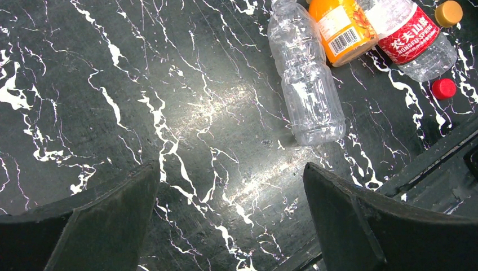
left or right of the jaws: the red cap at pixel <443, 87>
Right
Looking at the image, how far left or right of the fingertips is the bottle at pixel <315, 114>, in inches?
Right: 3.8 inches
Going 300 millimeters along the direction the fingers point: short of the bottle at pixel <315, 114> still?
No
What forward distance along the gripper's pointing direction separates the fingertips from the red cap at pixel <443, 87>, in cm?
Approx. 21.5 centimeters
